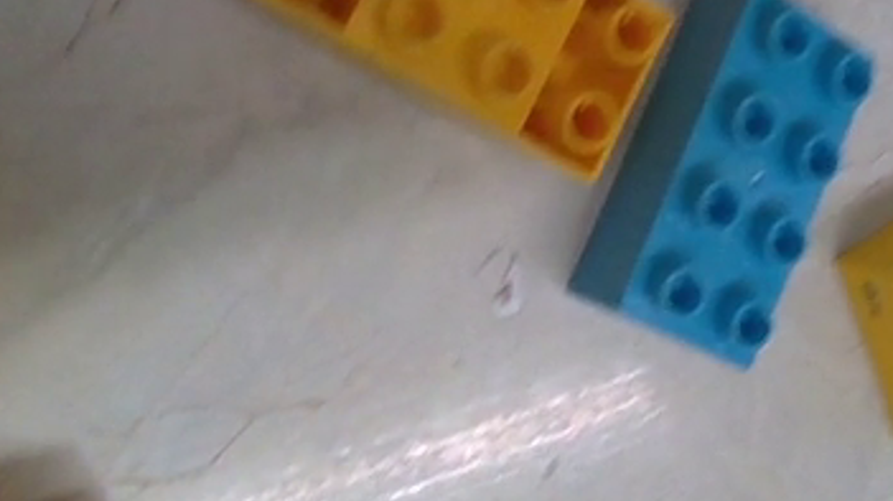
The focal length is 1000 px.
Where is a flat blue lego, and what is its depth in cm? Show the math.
Pixel: (728, 176)
Opposite edges: (661, 328), (798, 5)
Span in pixels = √((798 − 661)² + (328 − 5)²) = 351 px
Physical span ≈ 6.0 cm
Distance from the camera = focal length × physical span / span in pixels = 1000 × 6.0 / 351 = 17.1 cm
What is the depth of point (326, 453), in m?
0.168
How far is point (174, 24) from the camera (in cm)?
15.0
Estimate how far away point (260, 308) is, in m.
0.161
